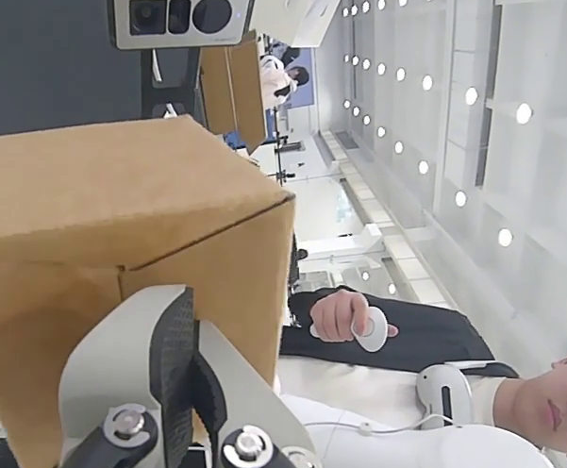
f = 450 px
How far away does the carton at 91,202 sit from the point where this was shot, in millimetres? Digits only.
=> 110
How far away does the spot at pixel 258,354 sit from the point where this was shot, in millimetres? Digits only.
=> 137
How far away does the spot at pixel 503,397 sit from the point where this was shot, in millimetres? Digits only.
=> 739
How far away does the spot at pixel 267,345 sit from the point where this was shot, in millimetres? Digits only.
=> 136
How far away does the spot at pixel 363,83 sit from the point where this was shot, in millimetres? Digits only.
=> 8249
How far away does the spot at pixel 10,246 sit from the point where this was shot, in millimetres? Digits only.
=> 95
